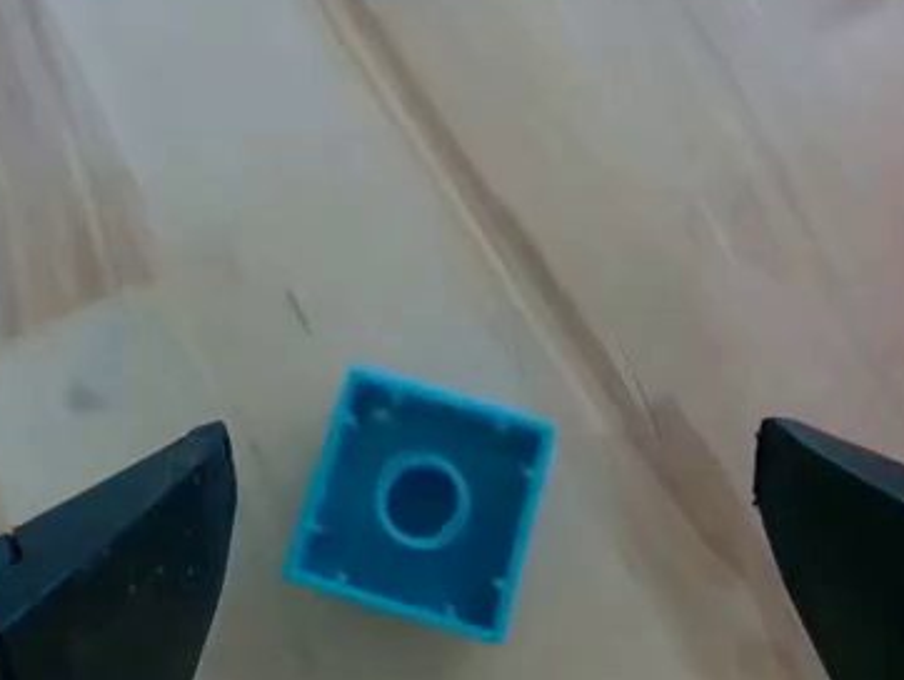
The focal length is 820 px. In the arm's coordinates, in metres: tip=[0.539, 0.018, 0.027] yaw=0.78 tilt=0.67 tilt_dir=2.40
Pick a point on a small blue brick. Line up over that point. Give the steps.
Small blue brick: pixel (420, 506)
Where the gripper would land: (513, 482)
Error right in the picture ≈ -0.013 m
Error up in the picture ≈ -0.003 m
Picture right, in the arm's axes = (cos(yaw), sin(yaw)) = (cos(0.78), sin(0.78)) = (0.711, 0.703)
Picture up, in the arm's axes = (-sin(yaw), cos(yaw)) = (-0.703, 0.711)
Move = error right × picture right + error up × picture up = -0.013 × (0.711, 0.703) + (-0.003) × (-0.703, 0.711) = (-0.007, -0.011) m
Goal = tip + move = (0.539, 0.018) + (-0.007, -0.011) = (0.532, 0.007) m
Distance to move = √((-0.007)² + (-0.011)²) = 0.013 m
Lined up to begin with (within 0.02 m)? 0.013 < 0.02, so yes
